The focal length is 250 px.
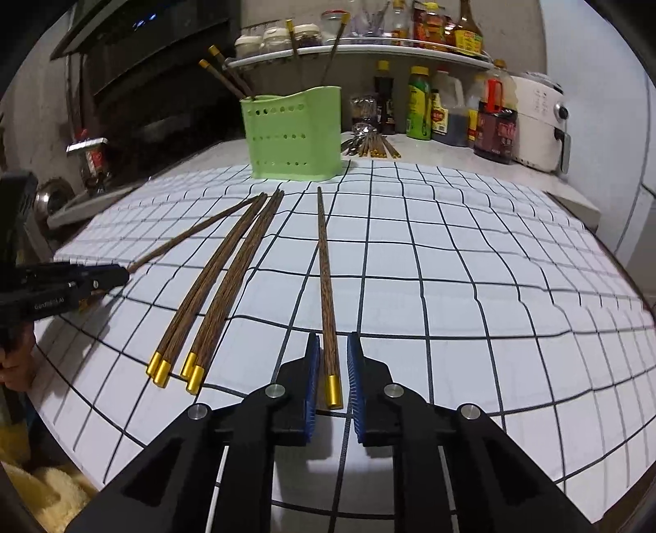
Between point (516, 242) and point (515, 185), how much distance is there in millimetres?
267

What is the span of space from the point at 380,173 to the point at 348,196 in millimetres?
113

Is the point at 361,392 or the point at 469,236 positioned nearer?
the point at 361,392

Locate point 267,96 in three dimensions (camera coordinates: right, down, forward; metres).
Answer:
(-0.105, -0.305, 0.330)

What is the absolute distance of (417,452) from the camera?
0.162 feet

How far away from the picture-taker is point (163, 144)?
1.924ft

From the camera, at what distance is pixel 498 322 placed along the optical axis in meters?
0.135

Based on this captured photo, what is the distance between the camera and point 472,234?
218mm

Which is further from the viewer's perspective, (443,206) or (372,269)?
(443,206)

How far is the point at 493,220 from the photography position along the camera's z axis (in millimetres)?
241

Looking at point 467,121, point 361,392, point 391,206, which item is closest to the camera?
point 361,392

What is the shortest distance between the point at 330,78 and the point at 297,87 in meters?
0.113

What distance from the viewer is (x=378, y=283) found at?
170 mm

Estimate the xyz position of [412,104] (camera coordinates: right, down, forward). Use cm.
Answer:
(23.9, -51.7, 58.5)

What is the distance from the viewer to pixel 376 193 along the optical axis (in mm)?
287

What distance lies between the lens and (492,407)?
0.098 meters

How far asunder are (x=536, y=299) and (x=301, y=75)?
869 mm

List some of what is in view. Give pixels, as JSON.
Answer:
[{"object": "stove", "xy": [123, 123]}, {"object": "white shelf", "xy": [361, 48]}, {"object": "white air fryer", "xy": [537, 123]}]
